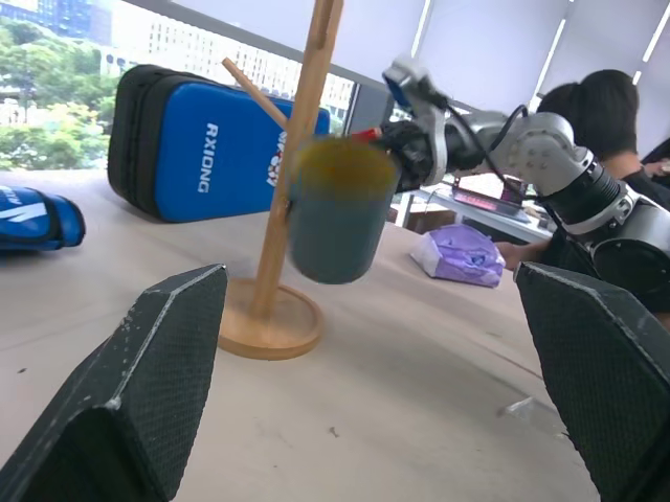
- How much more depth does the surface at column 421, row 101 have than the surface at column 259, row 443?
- 0.094 m.
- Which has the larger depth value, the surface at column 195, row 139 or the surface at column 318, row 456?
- The surface at column 195, row 139.
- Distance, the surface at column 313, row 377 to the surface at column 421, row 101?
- 0.240 m.
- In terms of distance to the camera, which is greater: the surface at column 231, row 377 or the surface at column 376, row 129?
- The surface at column 376, row 129.
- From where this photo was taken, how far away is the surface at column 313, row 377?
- 0.321 m.
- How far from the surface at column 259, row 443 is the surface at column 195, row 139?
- 0.358 m.
